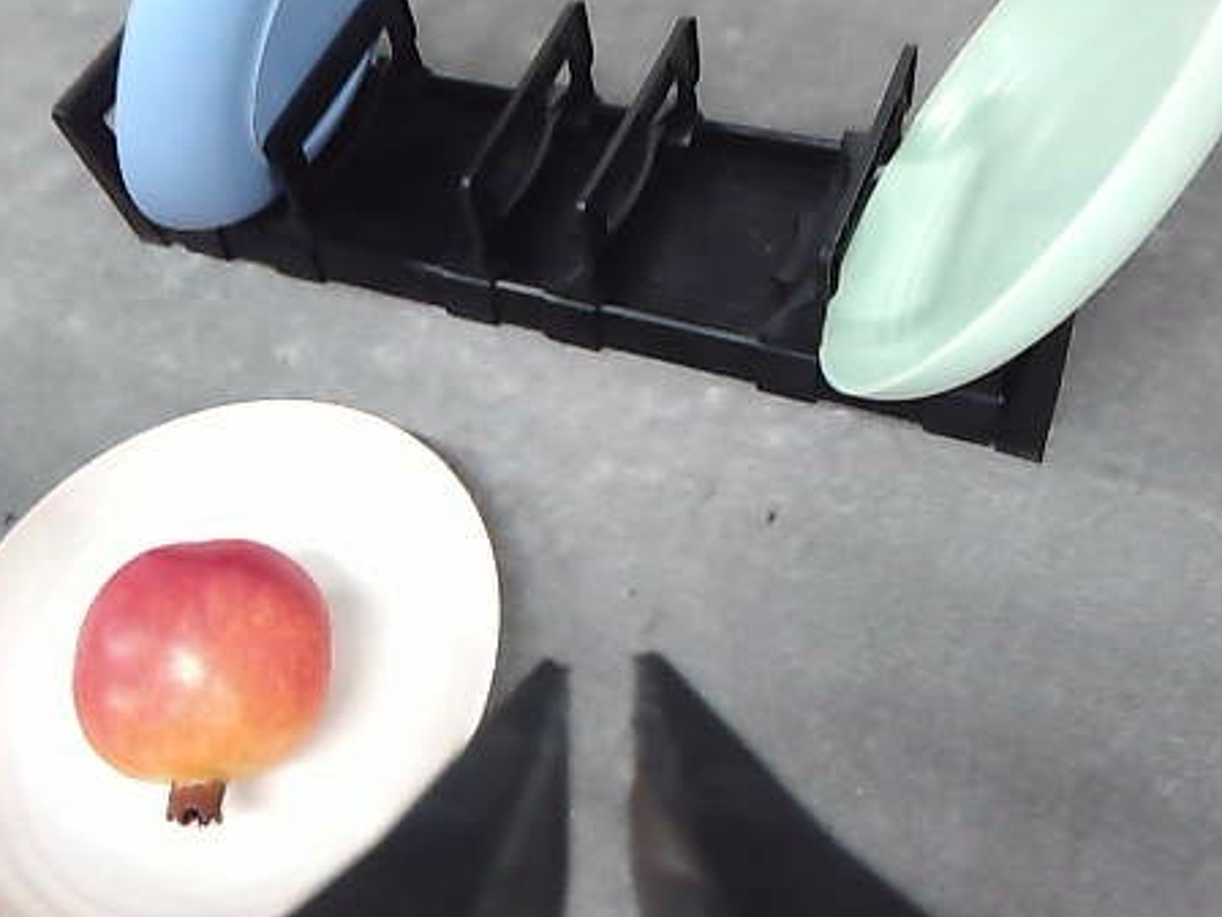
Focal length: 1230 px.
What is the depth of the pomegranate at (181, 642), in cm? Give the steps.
Real size ≈ 7.7 cm
Endpoints: (113, 574), (292, 753)
Apparent size = sqrt((292 - 113)^2 + (753 - 574)^2) = 253 px
Depth = focal length * real size / apparent size = 1230 * 7.7 / 253 = 37.4 cm
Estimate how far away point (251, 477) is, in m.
0.473
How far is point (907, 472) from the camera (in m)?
0.435
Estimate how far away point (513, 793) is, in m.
0.093
